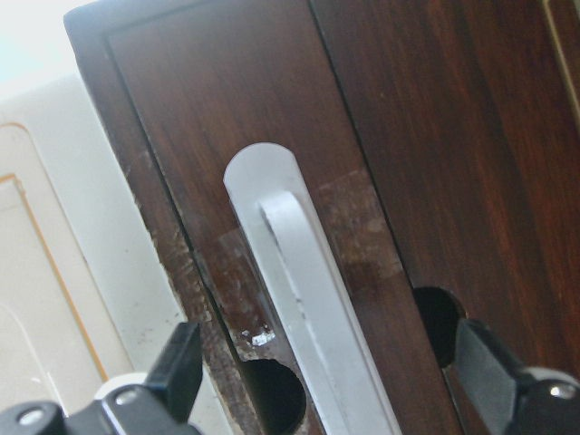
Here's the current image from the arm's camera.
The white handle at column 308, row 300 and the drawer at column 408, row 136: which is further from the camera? the drawer
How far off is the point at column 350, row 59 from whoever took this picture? 17.5 centimeters
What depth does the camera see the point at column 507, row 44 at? 18.3 centimeters
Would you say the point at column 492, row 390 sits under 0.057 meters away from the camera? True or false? false
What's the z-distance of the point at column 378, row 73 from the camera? 17.7 centimeters
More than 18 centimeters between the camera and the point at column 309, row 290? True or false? false
